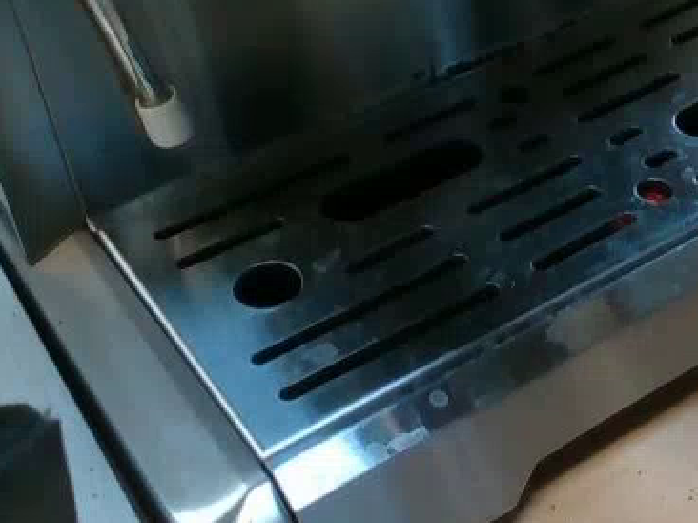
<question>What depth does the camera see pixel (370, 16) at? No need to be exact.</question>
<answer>about 37 centimeters</answer>
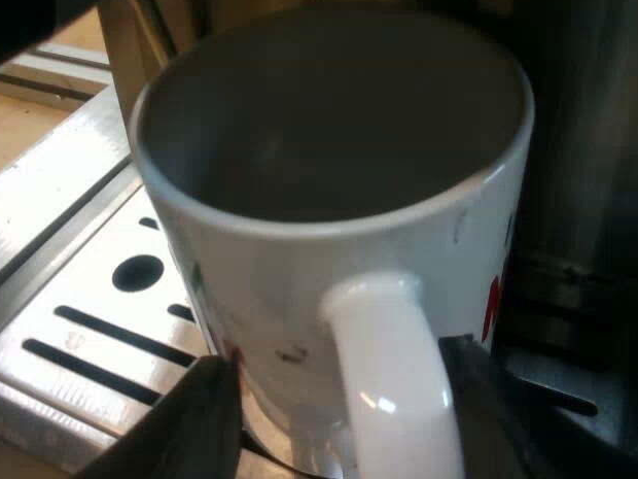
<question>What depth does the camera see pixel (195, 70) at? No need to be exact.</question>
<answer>about 15 centimeters</answer>
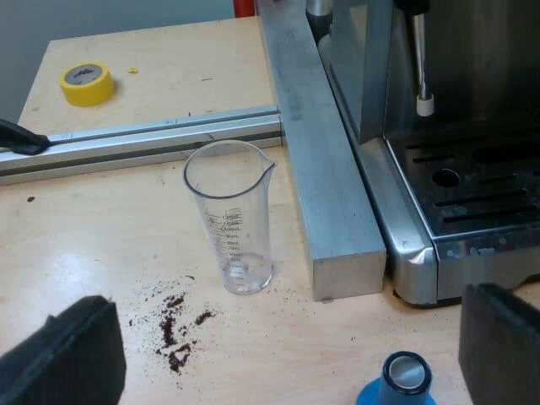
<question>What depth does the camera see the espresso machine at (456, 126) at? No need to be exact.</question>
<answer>about 42 centimeters</answer>
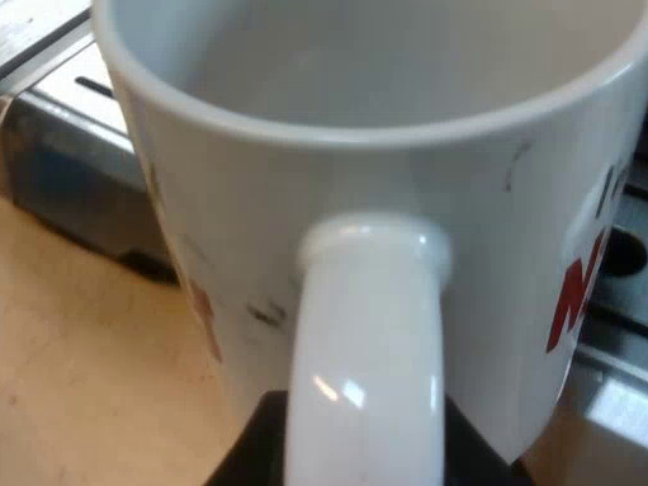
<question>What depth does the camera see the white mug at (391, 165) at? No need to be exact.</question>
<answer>about 9 centimeters</answer>
